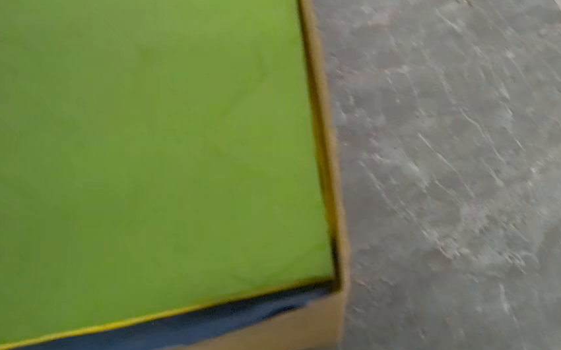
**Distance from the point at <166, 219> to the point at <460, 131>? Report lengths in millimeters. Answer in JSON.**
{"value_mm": 148}

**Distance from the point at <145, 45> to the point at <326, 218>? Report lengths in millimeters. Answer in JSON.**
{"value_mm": 107}

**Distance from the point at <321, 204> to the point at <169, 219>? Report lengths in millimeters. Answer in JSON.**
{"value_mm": 50}

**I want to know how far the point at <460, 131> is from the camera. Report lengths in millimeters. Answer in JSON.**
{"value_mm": 220}

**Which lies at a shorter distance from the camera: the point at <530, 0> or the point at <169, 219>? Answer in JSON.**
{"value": "point at <169, 219>"}

